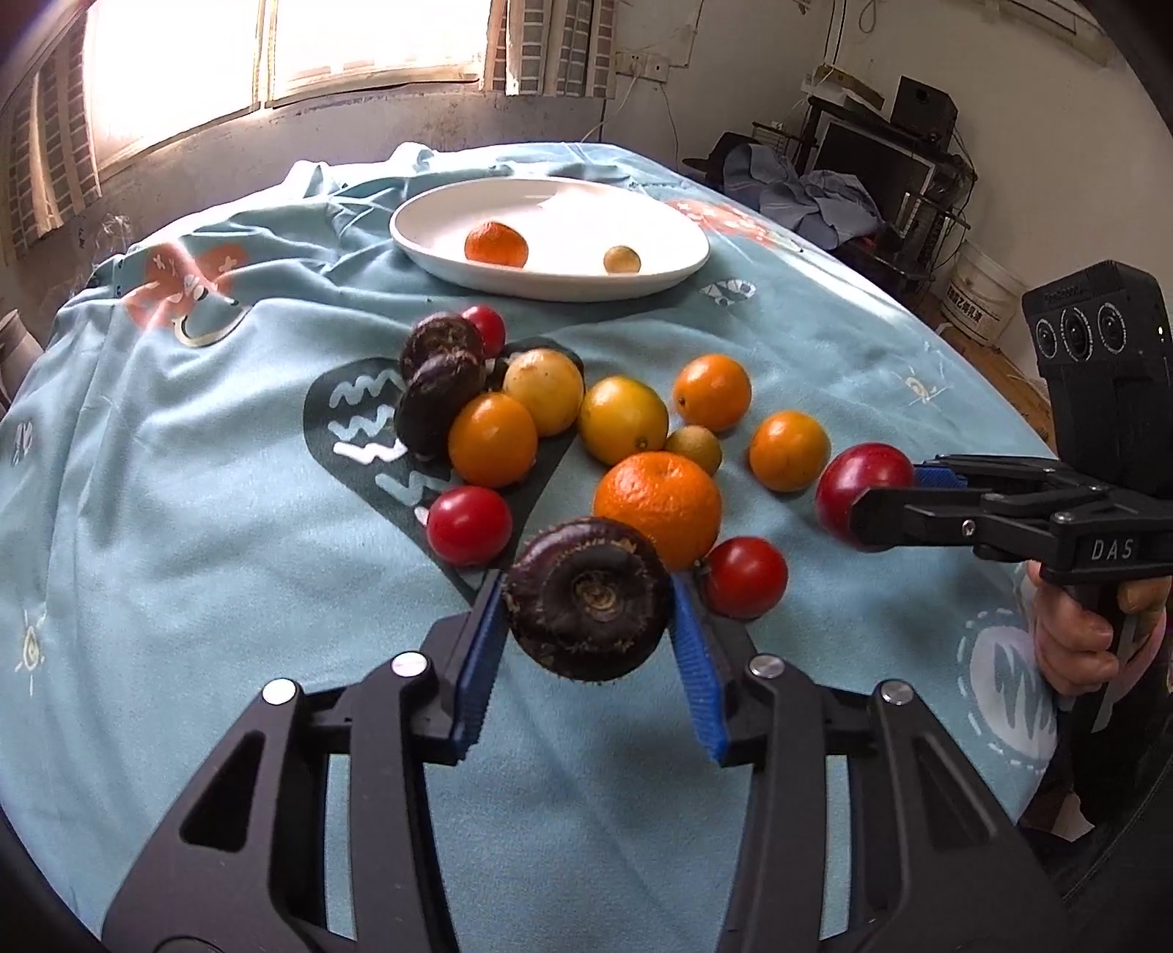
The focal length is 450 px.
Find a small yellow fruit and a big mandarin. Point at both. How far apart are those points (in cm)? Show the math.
Small yellow fruit: at (543, 378), depth ≈ 18.8 cm
Big mandarin: at (657, 491), depth ≈ 14.4 cm
Gap in the image plane ≈ 6.1 cm
Depth gap = 18.8 − 14.4 = 4.4 cm
Distance = √(gap in the image plane² + depth gap²) = √(6.1² + 4.4²) = 7.5 cm
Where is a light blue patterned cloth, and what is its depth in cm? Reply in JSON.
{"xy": [201, 531], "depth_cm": 14.0}
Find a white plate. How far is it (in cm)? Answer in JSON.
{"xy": [568, 220], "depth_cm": 39.0}
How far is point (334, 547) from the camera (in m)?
0.15
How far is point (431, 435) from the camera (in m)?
0.17
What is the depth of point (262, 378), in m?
0.20
